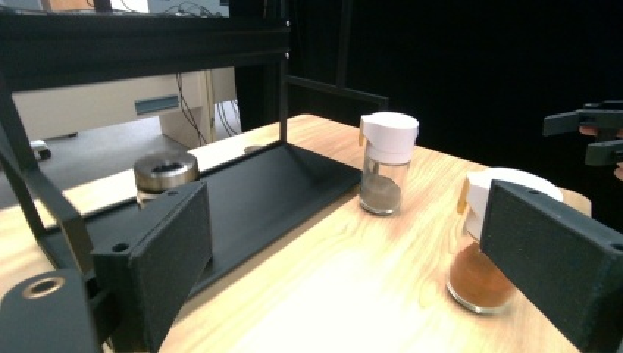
Q1. Which sits in front relative to the camera, pixel column 310, row 41 or pixel column 160, row 56? Format: JSON
A1. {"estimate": "pixel column 160, row 56"}

Q2. Need the closer of pixel column 146, row 161 and pixel column 116, row 46 to the camera. Format: JSON
A2. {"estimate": "pixel column 146, row 161"}

Q3. Looking at this photo, what's the depth of pixel column 143, row 16? Use millimeters. Format: JSON
A3. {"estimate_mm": 330}

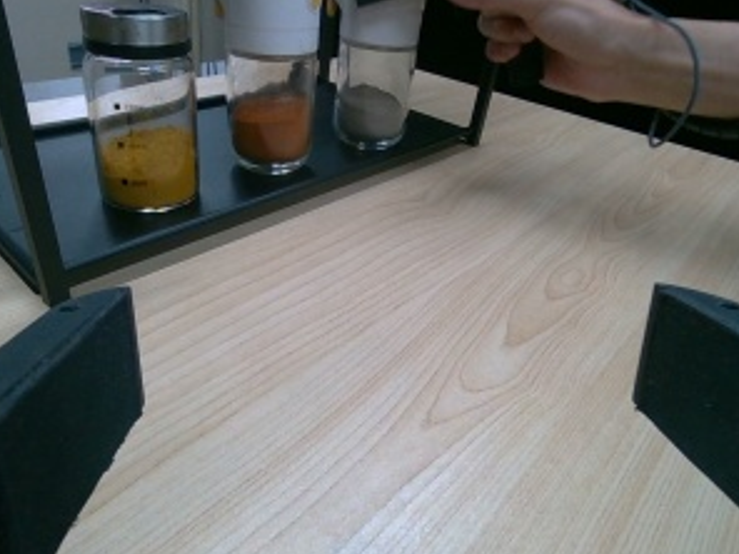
Q4. Which sits in front relative to the camera, pixel column 123, row 343 or pixel column 235, row 38? Format: JSON
A4. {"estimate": "pixel column 123, row 343"}

Q5. Need the closer of pixel column 163, row 422 and pixel column 76, row 243 to the camera. Format: JSON
A5. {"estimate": "pixel column 163, row 422"}

Q6. Looking at this photo, what's the depth of pixel column 41, row 263? Use millimeters. Format: JSON
A6. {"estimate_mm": 232}

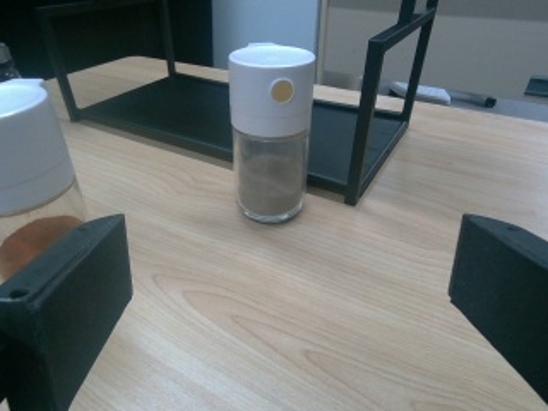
Q7. Which sits in front relative to the camera, pixel column 148, row 238 or pixel column 131, row 369? Format: JSON
A7. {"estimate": "pixel column 131, row 369"}

Q8. Need the closer of pixel column 466, row 117 and pixel column 432, row 256 to the camera. Format: JSON
A8. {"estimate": "pixel column 432, row 256"}

Q9. Looking at this photo, what's the depth of pixel column 225, row 122? Use millimeters. Format: JSON
A9. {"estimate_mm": 472}

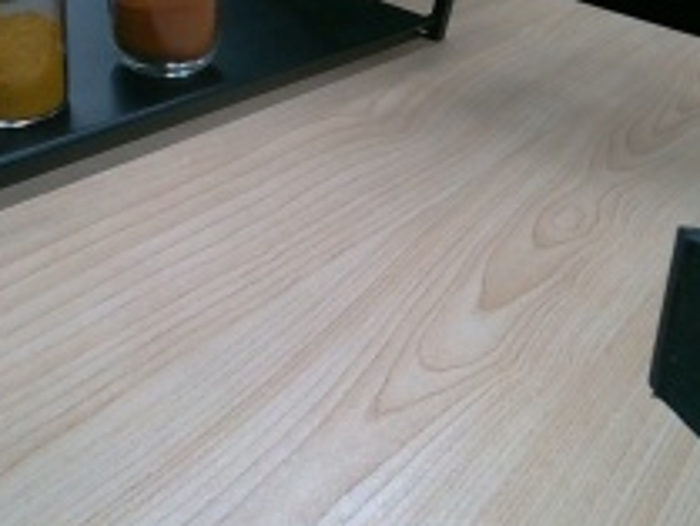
Q10. Which sits in front relative to the camera, pixel column 393, row 85 or pixel column 480, row 417? Format: JSON
A10. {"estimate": "pixel column 480, row 417"}

Q11. Need the closer of pixel column 360, row 159 and pixel column 390, row 229 to the camera. Format: JSON
A11. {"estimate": "pixel column 390, row 229"}

Q12. Looking at this photo, what's the depth of pixel column 149, row 336? Use millimeters. Format: JSON
A12. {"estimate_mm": 229}

